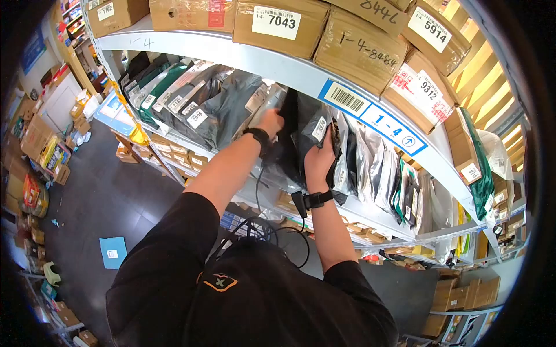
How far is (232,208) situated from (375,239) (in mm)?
1061

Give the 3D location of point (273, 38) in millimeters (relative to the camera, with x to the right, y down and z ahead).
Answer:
(9, -173, 183)

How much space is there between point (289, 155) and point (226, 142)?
7.77 inches

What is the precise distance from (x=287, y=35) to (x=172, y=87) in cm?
46.2

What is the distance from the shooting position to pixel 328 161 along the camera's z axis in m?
0.409

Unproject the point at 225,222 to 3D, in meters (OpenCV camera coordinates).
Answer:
(-0.326, 0.405, 1.351)

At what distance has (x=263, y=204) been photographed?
0.928 metres

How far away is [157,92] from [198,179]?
0.496 metres

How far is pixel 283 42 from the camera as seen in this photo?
0.187m

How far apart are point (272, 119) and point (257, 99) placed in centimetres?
15.3

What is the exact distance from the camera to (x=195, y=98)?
0.511 meters

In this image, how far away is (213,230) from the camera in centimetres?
28.6

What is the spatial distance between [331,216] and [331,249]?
77mm

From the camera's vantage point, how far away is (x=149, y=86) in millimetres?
525

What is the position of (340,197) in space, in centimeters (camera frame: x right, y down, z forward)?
(24.5, 8.5, 54.8)

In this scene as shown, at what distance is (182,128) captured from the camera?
0.529 meters

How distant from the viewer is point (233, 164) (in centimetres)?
33.3

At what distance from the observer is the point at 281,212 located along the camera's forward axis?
0.901 m
